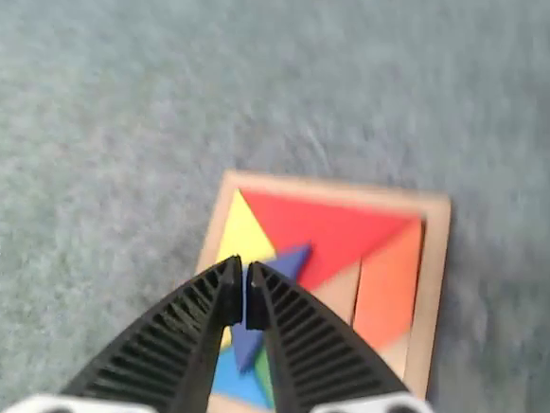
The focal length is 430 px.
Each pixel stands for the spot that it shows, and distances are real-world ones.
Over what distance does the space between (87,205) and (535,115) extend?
260mm

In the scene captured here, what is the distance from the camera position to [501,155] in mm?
212

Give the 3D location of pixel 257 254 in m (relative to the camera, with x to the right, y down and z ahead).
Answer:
(-0.009, 0.025, 0.222)

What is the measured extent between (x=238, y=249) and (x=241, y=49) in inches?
5.40

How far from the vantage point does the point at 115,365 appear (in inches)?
3.39

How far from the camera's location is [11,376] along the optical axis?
251 millimetres

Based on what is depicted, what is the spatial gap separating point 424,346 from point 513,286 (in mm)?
48

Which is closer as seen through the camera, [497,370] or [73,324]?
[497,370]

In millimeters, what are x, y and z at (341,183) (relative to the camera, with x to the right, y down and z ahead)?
(35, -12, 228)

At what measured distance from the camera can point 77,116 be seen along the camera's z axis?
1.008ft

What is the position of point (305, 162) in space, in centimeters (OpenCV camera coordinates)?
(1.7, -2.5, 24.0)

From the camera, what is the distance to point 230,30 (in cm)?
28.9

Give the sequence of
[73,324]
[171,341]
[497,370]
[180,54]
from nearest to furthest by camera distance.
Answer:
[171,341], [497,370], [73,324], [180,54]

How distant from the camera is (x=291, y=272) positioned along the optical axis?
0.698ft

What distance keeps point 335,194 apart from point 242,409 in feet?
0.372

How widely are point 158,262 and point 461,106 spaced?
0.606ft

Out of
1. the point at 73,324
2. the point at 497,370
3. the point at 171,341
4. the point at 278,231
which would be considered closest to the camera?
the point at 171,341

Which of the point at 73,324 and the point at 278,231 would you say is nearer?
the point at 278,231

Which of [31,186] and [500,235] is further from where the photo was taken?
[31,186]

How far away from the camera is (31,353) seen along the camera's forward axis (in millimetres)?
252

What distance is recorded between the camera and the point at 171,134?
0.274 meters

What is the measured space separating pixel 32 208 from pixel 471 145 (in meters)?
0.276

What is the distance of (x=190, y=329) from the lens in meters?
0.097
